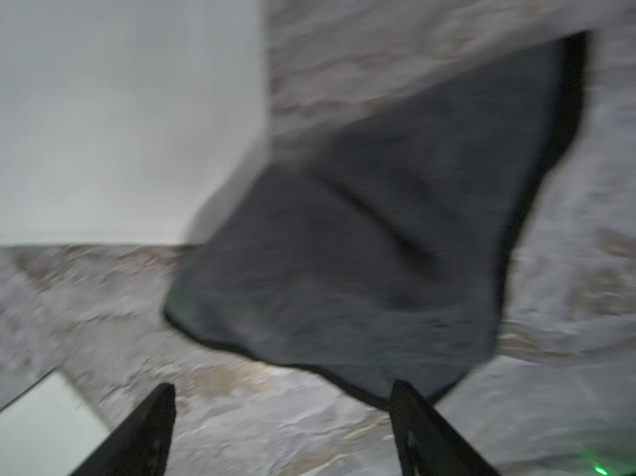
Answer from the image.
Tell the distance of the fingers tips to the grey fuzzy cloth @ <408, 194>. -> The gap is 11.2 centimetres.
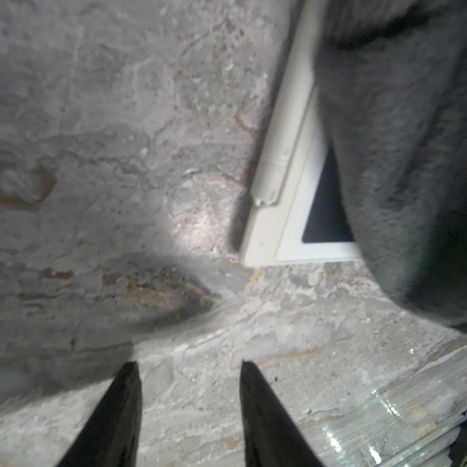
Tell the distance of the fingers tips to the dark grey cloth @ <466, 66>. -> The gap is 10.5 centimetres.
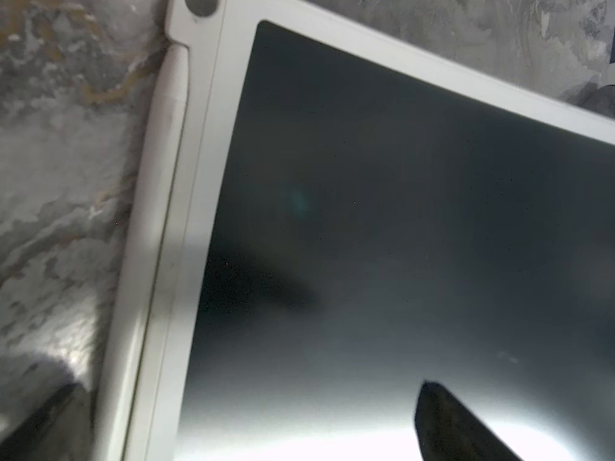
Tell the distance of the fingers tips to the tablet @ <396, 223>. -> The gap is 6.4 centimetres.
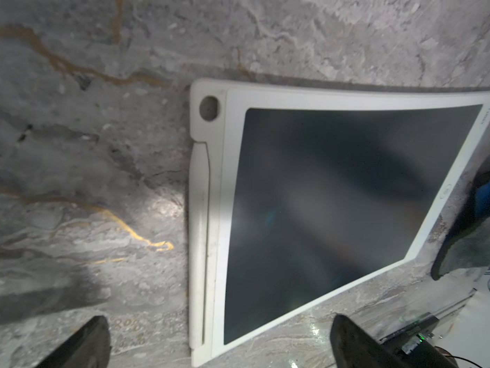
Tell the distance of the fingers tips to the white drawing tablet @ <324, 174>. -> The gap is 9.3 centimetres.
